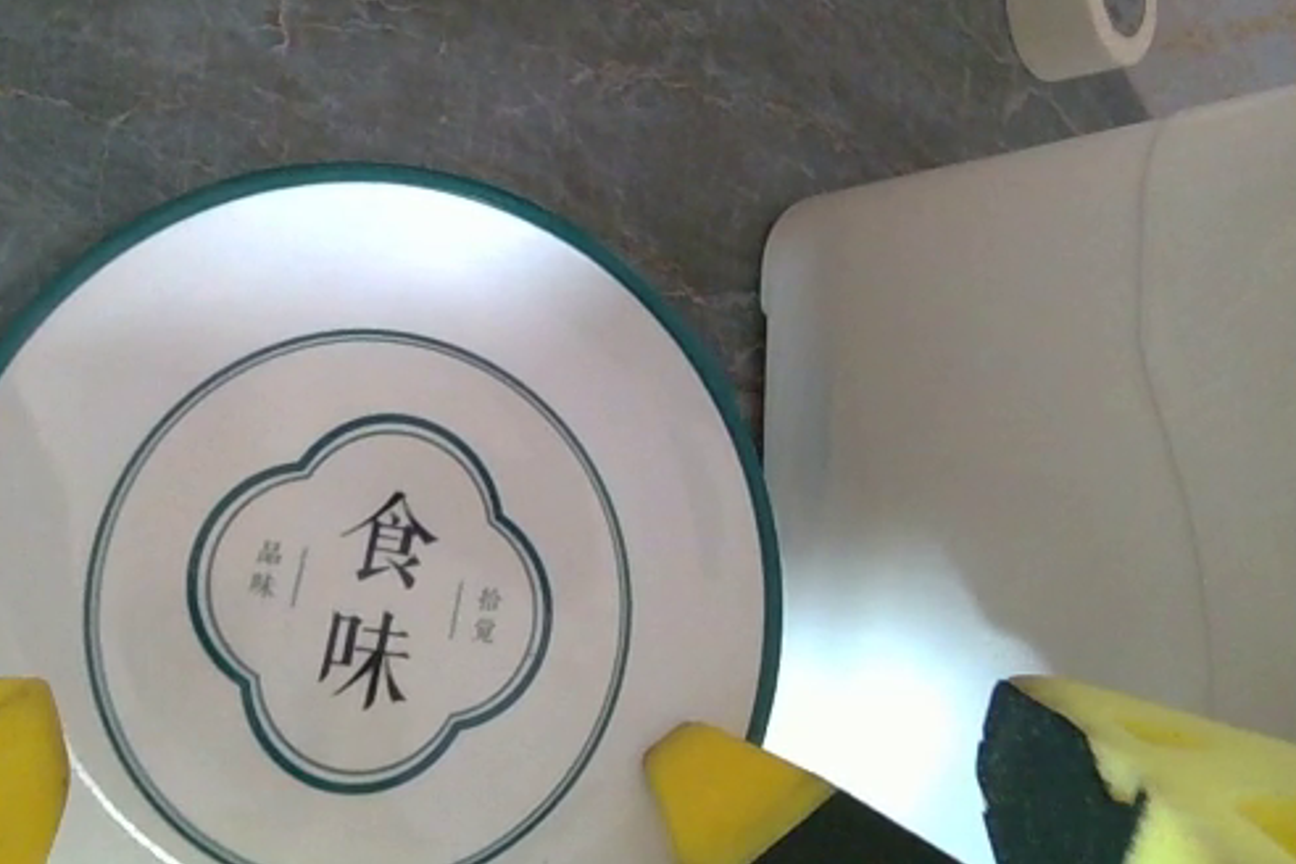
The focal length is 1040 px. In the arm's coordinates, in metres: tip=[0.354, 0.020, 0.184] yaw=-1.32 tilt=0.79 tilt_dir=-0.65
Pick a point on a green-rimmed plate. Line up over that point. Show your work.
Green-rimmed plate: at (343, 572)
Where the gripper would land: (90, 541)
Offset right in the image ≈ 0.049 m
Offset up in the image ≈ -0.010 m
Image right, in the arm's axes = (cos(yaw), sin(yaw)) = (cos(-1.32), sin(-1.32)) = (0.248, -0.969)
Image up, in the arm's axes = (-sin(yaw), cos(yaw)) = (0.969, 0.248)
Move = offset right × image right + offset up × image up = 0.049 × (0.248, -0.969) + (-0.010) × (0.969, 0.248) = (0.002, -0.050) m
Target = tip + move = (0.354, 0.020) + (0.002, -0.050) = (0.356, -0.030) m
Distance to move = √(0.002² + (-0.050)²) = 0.050 m
Lined up already (within 0.02 m)? 0.050 ≥ 0.02, so no
